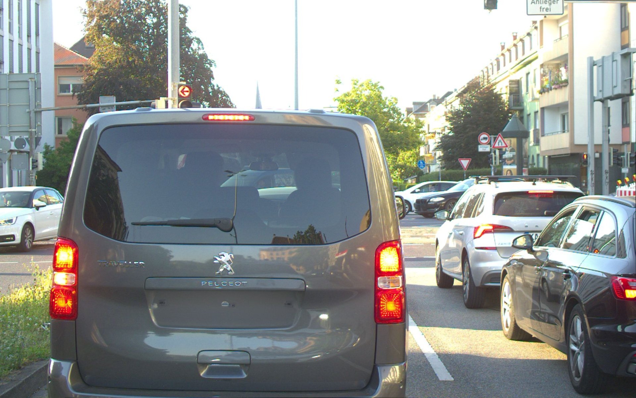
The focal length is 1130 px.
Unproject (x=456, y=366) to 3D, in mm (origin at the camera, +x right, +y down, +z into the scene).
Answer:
(1184, 1434, 9550)

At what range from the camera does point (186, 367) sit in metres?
5.48

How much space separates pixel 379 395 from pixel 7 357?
364cm

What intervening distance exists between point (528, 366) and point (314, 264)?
460cm

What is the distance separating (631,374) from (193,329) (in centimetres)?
322

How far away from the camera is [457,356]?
10.1 metres

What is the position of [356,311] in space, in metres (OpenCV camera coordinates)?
(0.20, 0.56, 5.52)

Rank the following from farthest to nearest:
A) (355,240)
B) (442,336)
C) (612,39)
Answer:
(612,39) → (442,336) → (355,240)

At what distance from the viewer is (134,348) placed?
5538mm

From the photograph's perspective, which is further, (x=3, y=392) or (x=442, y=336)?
(x=442, y=336)

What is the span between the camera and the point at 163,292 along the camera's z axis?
5486mm

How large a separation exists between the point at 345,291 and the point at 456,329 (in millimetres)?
6690

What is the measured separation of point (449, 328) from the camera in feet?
39.3

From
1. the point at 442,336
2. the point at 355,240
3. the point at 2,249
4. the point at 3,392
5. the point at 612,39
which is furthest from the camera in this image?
the point at 612,39

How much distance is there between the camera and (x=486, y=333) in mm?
11763

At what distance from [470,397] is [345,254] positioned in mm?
3084

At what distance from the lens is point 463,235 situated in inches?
578

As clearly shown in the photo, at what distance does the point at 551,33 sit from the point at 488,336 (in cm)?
6435

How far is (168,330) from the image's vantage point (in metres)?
5.53

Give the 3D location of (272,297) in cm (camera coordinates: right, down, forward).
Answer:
(-21, 49, 547)

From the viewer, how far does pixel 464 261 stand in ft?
48.5

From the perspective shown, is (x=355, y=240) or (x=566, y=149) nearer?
(x=355, y=240)
